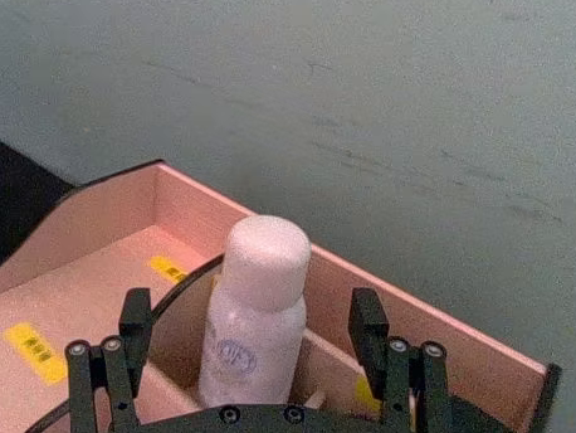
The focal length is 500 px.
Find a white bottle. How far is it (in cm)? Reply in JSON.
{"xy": [257, 316], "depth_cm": 20.2}
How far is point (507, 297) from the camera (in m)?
0.324
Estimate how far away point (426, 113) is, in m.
0.324
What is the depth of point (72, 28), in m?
0.534
